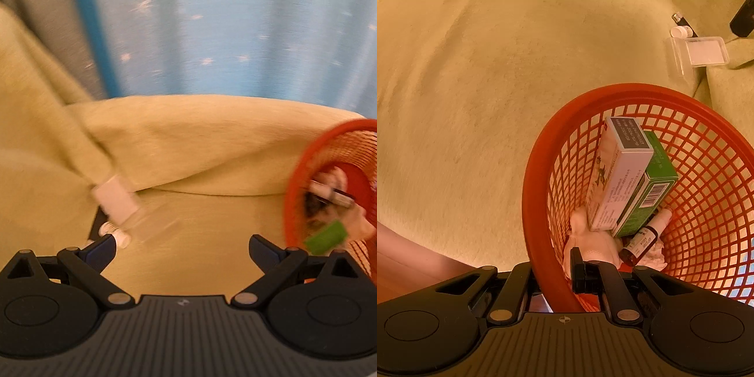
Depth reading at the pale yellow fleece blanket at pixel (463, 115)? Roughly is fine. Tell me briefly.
Depth: 24 centimeters.
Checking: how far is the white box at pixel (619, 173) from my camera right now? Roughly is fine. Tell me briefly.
Depth: 15 centimeters.
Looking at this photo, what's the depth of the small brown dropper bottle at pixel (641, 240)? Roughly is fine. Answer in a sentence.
It's 20 centimeters away.
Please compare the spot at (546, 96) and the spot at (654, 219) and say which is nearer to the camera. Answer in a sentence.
The spot at (654, 219) is closer to the camera.
